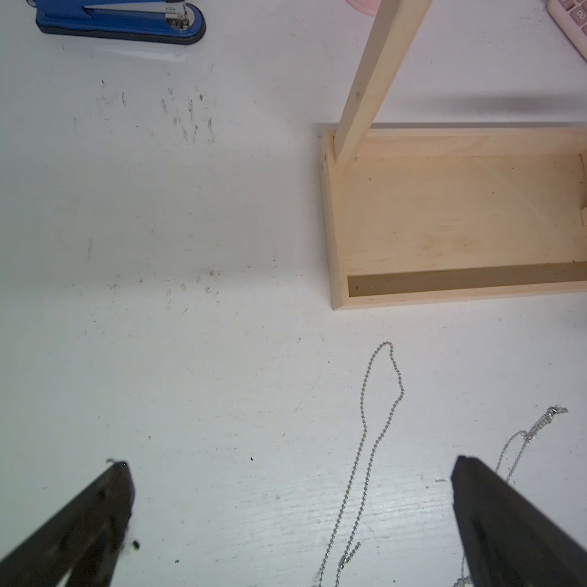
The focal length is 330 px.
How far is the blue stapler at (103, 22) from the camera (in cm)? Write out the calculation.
Real size ≈ 15.6 cm
Opposite edges: (36, 22), (204, 22)
Apparent size = 204 - 36 = 168 px
Distance = focal length · real size / apparent size = 330 · 15.6 / 168 = 30.6 cm
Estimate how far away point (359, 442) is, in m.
0.290
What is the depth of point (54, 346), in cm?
27.6
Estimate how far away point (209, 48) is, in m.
0.336
